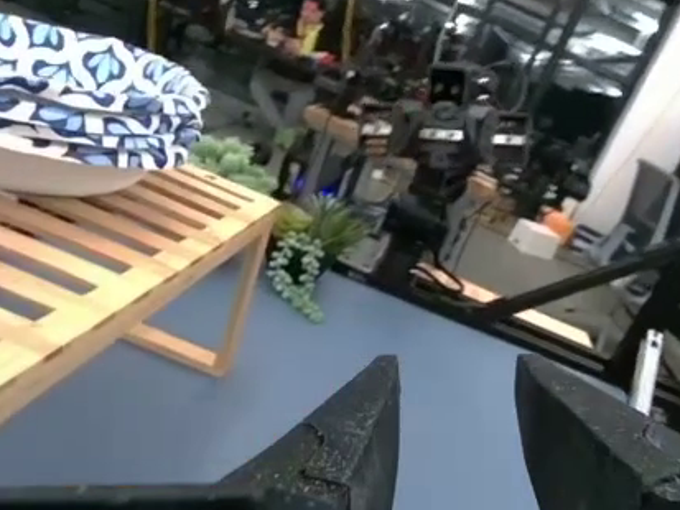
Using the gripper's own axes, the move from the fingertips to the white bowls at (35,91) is 18 centimeters left, 6 centimeters up and 16 centimeters forward.
